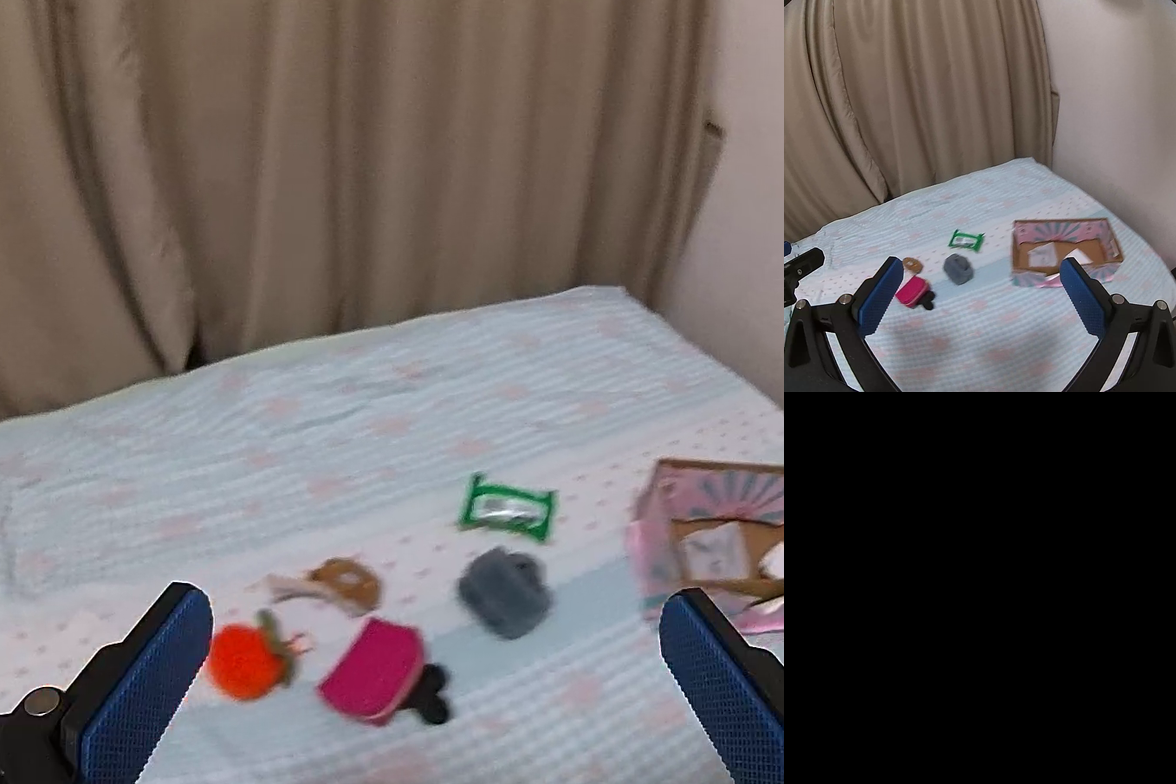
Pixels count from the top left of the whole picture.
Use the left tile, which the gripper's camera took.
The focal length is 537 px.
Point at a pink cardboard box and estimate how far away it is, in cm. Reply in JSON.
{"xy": [768, 553], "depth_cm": 55.7}
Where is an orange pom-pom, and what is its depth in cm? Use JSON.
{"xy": [247, 659], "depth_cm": 41.7}
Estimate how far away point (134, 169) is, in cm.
58.2
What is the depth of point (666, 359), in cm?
87.4
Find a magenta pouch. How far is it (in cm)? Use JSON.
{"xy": [373, 670], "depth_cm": 42.5}
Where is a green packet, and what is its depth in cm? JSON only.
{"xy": [507, 507], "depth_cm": 58.3}
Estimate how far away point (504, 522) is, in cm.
59.5
